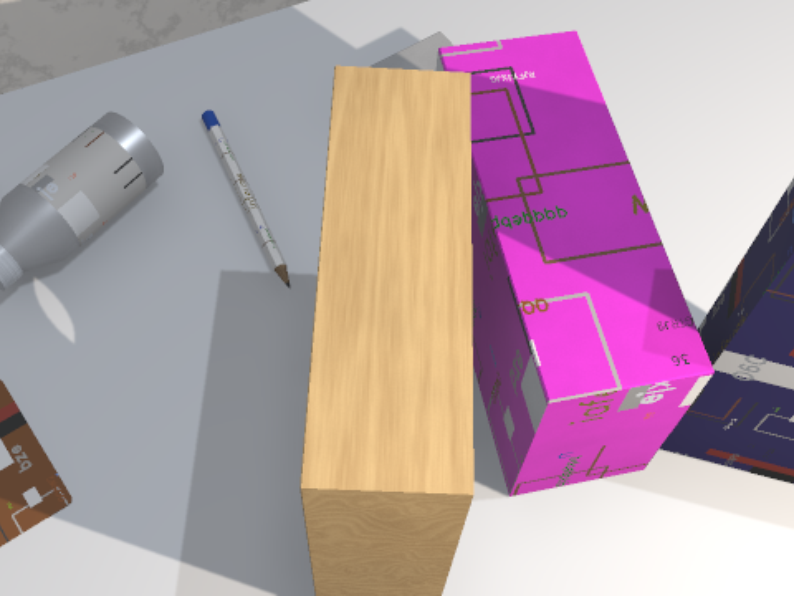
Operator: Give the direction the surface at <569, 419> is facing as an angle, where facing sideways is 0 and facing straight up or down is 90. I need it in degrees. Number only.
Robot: 0
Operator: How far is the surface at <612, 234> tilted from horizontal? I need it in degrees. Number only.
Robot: 0
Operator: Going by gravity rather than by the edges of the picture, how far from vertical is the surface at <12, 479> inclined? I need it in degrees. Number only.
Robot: 90
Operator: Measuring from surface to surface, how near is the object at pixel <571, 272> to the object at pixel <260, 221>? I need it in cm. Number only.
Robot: 9
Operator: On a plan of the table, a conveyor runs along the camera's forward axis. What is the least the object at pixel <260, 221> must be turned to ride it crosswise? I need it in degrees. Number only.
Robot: 65
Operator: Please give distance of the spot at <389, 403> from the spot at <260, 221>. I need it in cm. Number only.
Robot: 27
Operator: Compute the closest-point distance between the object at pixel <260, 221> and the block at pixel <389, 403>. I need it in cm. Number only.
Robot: 3
